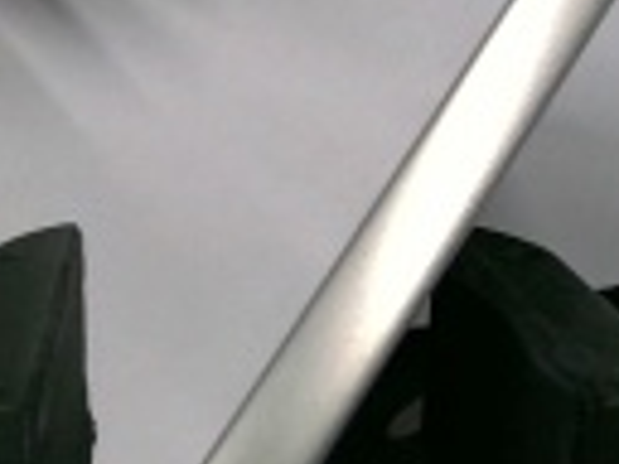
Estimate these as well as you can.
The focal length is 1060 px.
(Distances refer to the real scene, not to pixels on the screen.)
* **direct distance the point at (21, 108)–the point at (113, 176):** 33mm.
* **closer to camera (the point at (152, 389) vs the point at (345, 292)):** The point at (345, 292).
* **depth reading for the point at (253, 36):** 263mm.
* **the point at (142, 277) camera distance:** 241mm.
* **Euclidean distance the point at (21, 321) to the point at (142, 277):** 160mm.
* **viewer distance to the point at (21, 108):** 261mm.
